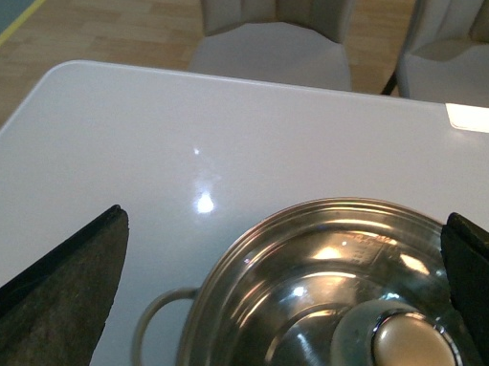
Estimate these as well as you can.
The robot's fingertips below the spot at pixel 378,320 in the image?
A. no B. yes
A
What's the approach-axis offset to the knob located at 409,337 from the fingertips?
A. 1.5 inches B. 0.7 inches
A
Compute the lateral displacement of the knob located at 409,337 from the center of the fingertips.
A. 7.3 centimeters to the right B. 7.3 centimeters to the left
A
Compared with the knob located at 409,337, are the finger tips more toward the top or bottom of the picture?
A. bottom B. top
B
